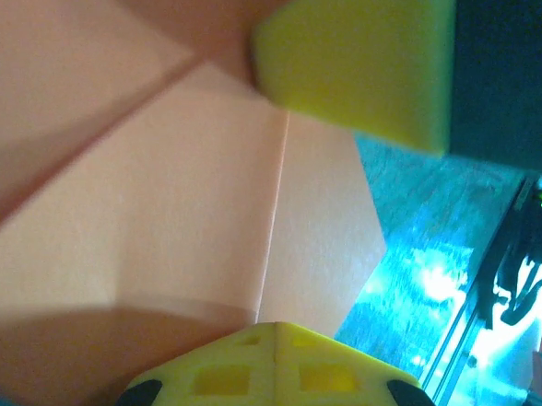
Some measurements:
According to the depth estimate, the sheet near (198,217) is 7.3 cm from the camera.
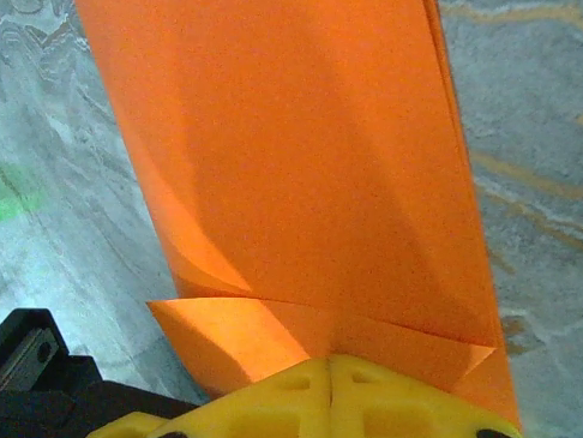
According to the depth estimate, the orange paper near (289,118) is 7.9 cm from the camera.
